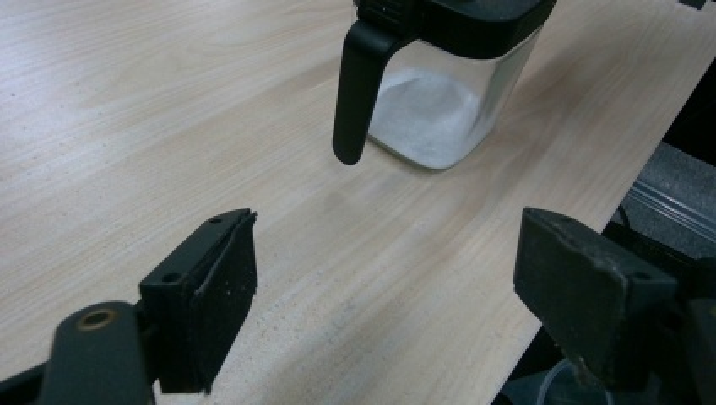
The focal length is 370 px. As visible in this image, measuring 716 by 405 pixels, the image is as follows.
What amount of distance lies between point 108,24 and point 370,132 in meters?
0.21

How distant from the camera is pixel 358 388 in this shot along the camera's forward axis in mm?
127

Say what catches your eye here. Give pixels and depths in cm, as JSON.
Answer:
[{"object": "jar", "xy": [448, 108], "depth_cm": 17.1}]

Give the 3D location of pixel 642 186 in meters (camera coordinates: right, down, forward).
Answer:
(0.907, -0.052, 1.160)

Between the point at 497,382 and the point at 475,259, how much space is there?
0.167 feet

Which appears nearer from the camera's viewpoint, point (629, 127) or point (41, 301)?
point (41, 301)

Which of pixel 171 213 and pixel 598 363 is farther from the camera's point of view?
pixel 171 213

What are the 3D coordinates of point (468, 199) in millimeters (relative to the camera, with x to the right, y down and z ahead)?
(55, -1, 184)

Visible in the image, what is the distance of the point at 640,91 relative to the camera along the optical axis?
26.3cm

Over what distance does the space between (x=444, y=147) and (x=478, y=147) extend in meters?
0.03

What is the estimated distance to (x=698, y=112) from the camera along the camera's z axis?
3.352 feet

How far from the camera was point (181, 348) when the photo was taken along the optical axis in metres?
0.06

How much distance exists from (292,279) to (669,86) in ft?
1.01

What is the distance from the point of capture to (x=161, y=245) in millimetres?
154

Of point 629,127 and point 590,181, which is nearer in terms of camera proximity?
point 590,181

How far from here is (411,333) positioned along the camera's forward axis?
0.461 ft

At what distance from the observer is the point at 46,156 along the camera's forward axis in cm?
17.7

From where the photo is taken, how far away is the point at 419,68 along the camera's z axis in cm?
16.0
